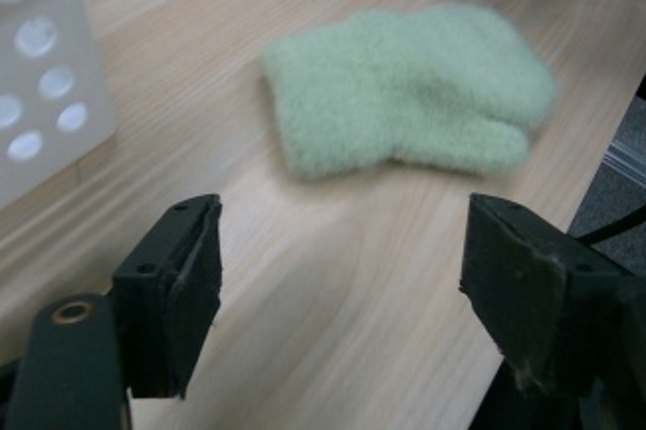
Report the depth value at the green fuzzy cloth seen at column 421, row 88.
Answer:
I'd estimate 0.156 meters.
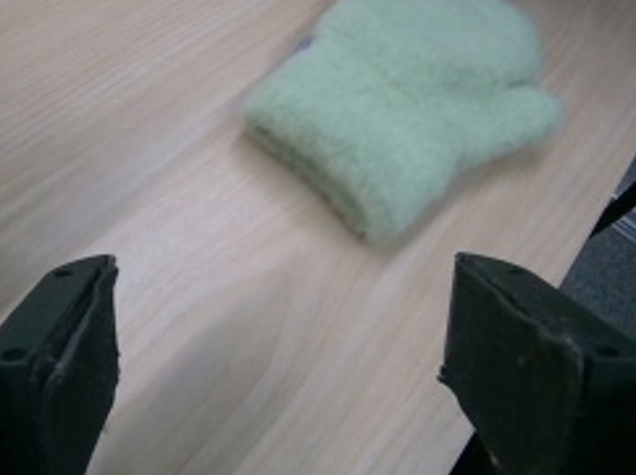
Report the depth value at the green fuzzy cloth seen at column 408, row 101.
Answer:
I'd estimate 0.169 meters.
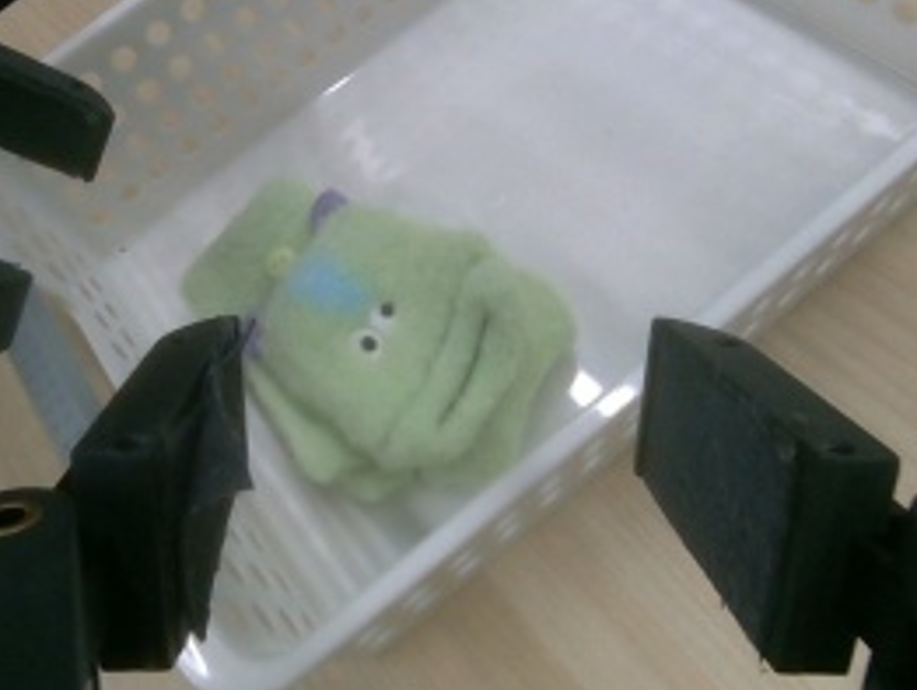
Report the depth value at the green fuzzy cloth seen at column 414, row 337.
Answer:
I'd estimate 0.214 meters.
